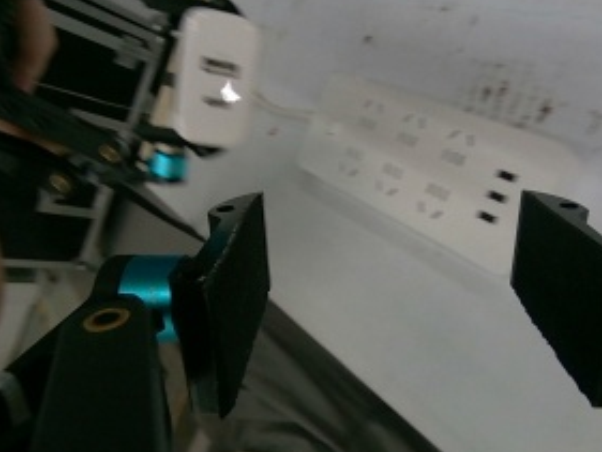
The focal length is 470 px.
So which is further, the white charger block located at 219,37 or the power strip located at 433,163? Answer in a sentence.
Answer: Comparing the white charger block located at 219,37 with the power strip located at 433,163, the object at greater depth is the power strip.
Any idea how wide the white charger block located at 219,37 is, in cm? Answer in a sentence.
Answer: For the white charger block located at 219,37, the width is 3.1 centimeters.
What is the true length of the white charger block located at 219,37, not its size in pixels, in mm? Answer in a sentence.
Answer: Based on the photo, the length of the white charger block located at 219,37 is estimated at 52 millimeters.
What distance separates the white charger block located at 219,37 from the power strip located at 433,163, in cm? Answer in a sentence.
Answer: The segment joining the white charger block located at 219,37 and the power strip located at 433,163 has a length of 18.2 centimeters.
